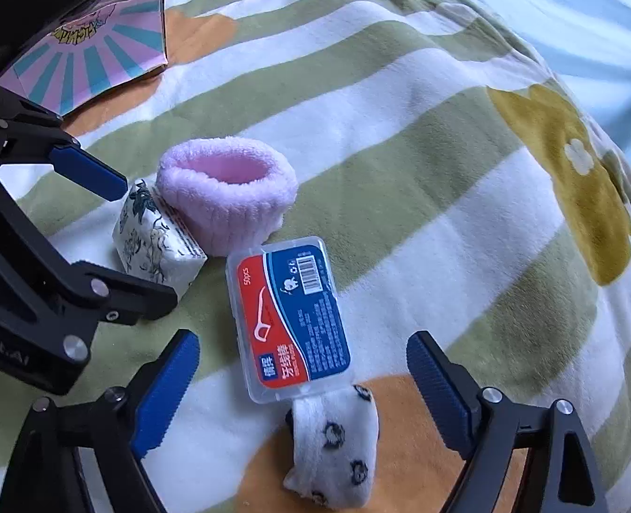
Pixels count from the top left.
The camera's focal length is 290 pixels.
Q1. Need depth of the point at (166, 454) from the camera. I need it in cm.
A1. 11.2 centimeters

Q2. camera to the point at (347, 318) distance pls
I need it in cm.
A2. 15.7 centimeters

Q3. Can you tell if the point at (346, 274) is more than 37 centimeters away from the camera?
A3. No

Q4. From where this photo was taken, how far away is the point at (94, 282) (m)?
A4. 0.069 meters

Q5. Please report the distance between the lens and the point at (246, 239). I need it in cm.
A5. 14.6 centimeters

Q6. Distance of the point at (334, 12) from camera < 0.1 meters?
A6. No

